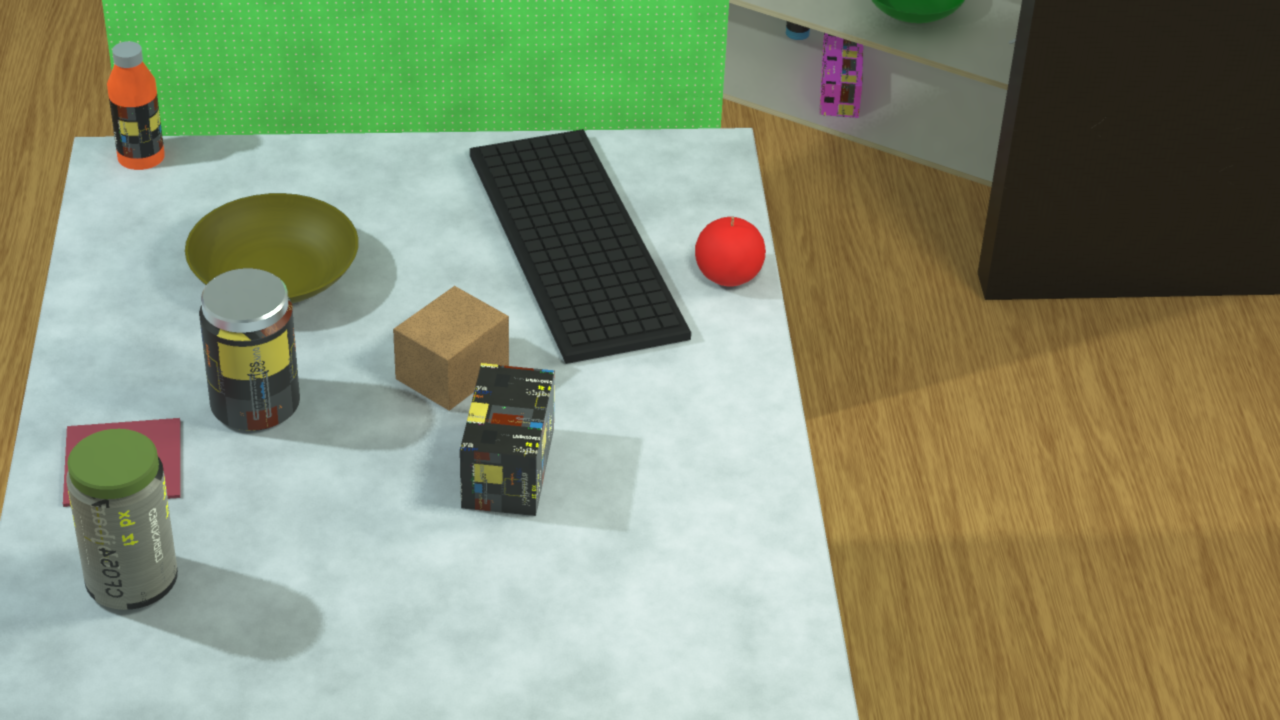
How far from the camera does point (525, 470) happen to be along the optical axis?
6.851 feet

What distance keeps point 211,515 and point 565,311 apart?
421 mm

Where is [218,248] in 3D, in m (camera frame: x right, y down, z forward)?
(-0.430, -0.114, 2.381)

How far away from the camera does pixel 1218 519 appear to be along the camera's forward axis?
10.873ft

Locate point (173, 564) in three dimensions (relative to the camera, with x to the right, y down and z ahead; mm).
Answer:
(-405, 178, 2028)

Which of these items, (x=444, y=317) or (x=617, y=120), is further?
(x=617, y=120)

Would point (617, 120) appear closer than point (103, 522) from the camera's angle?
No

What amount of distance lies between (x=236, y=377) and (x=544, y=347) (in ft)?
1.046

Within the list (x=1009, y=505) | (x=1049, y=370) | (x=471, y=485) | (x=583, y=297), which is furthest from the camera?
(x=1049, y=370)

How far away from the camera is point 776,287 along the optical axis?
2.386 m

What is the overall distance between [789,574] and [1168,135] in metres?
1.627

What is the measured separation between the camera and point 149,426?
7.194 ft

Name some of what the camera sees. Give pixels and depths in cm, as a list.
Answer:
- keyboard (578, 247): 239.7 cm
- box (450, 346): 220.0 cm

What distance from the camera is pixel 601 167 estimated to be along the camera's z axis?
98.73 inches

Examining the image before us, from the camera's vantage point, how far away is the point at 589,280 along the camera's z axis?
7.734 feet

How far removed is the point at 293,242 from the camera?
2.406m

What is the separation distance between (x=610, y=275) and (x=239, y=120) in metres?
0.788

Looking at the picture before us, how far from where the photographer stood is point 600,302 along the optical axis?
233.2 centimetres
